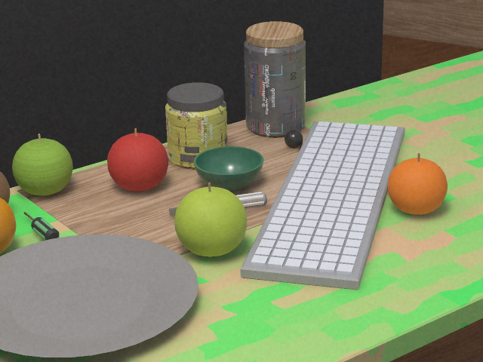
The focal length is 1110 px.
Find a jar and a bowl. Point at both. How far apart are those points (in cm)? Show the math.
Jar: at (195, 121), depth ≈ 144.3 cm
Bowl: at (229, 164), depth ≈ 145.9 cm
Gap across the image ≈ 7.1 cm
Depth gap = 145.9 − 144.3 = 1.6 cm
Distance = √(gap across the image² + depth gap²) = √(7.1² + 1.6²) = 7.3 cm
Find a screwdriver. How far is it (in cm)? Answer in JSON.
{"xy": [43, 228], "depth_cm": 130.0}
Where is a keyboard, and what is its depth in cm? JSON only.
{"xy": [327, 207], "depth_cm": 133.1}
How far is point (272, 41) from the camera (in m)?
1.507
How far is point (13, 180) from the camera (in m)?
1.846
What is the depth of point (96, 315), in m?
1.146
